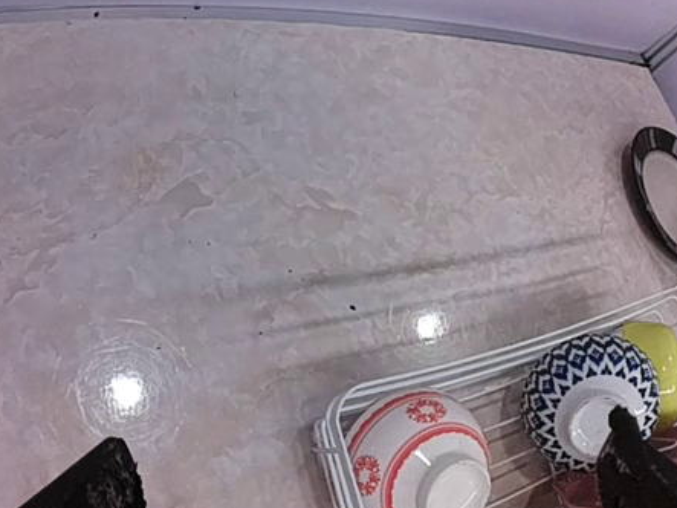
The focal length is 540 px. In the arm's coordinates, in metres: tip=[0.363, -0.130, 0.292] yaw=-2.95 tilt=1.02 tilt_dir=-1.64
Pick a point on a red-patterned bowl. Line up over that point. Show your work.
Red-patterned bowl: pixel (416, 446)
Where the gripper would land: (201, 473)
Gap right in the image ≈ 0.118 m
Gap up in the image ≈ 0.018 m
Image right, in the arm's axes = (cos(yaw), sin(yaw)) = (cos(-2.95), sin(-2.95)) = (-0.982, -0.190)
Image up, in the arm's axes = (-sin(yaw), cos(yaw)) = (0.190, -0.982)
Move = gap right × image right + gap up × image up = 0.118 × (-0.982, -0.190) + 0.018 × (0.190, -0.982) = (-0.112, -0.040) m
Goal = tip + move = (0.363, -0.130) + (-0.112, -0.040) = (0.251, -0.170) m
Length of the move = √((-0.112)² + (-0.040)²) = 0.119 m
Lined up to begin with (within 0.02 m)? 0.119 ≥ 0.02, so no
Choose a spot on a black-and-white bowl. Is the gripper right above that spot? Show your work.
Black-and-white bowl: pixel (593, 375)
Where the gripper would land: (201, 473)
Gap right in the image ≈ 0.256 m
Gap up in the image ≈ 0.059 m
Image right, in the arm's axes = (cos(yaw), sin(yaw)) = (cos(-2.95), sin(-2.95)) = (-0.982, -0.190)
Image up, in the arm's axes = (-sin(yaw), cos(yaw)) = (0.190, -0.982)
Move = gap right × image right + gap up × image up = 0.256 × (-0.982, -0.190) + 0.059 × (0.190, -0.982) = (-0.240, -0.107) m
Goal = tip + move = (0.363, -0.130) + (-0.240, -0.107) = (0.123, -0.237) m
Length of the move = √((-0.240)² + (-0.107)²) = 0.263 m
Lined up (within 0.02 m)? 0.263 ≥ 0.02, so no
